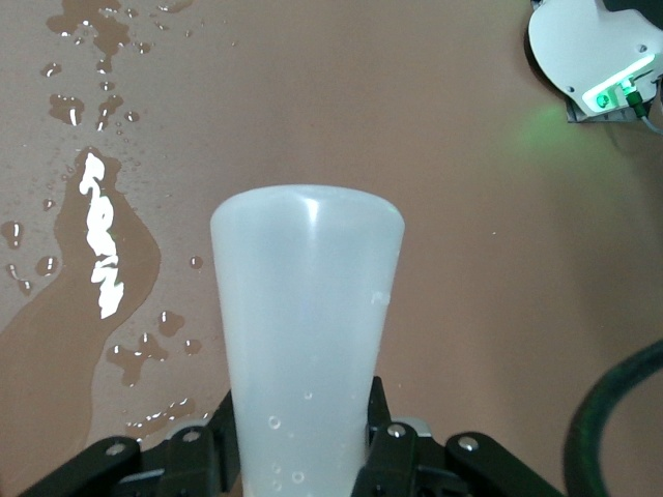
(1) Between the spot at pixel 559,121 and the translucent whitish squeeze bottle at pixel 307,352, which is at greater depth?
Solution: That would be the spot at pixel 559,121.
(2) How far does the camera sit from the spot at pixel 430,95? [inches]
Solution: Depth: 17.4 inches.
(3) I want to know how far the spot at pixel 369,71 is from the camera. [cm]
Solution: I'd estimate 41.9 centimetres.
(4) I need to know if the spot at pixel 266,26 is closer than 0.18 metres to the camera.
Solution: no
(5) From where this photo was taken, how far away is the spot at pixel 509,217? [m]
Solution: Close to 0.440 metres.
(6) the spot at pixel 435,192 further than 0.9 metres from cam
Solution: no
